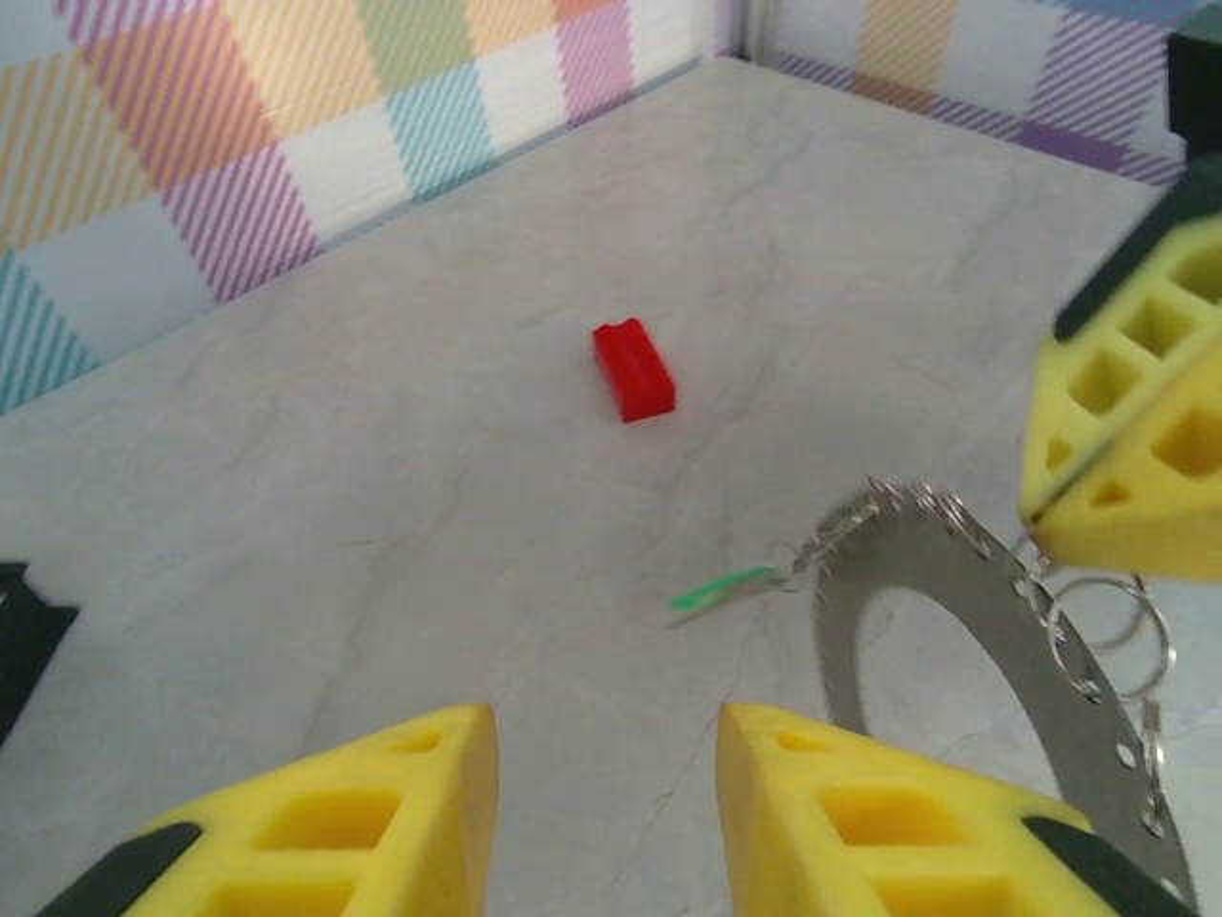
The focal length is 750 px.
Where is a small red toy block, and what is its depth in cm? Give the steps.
Location: (638, 377)
Edge pixels: (607, 381), (660, 358)
Size in pixels = √((660 - 607)² + (381 - 358)²) = 58 px
Actual size ≈ 3.3 cm
Distance = focal length × actual size / size in pixels = 750 × 3.3 / 58 = 42.7 cm
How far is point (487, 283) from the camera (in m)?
0.522
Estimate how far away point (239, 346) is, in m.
0.493
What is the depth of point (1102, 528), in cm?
12.7
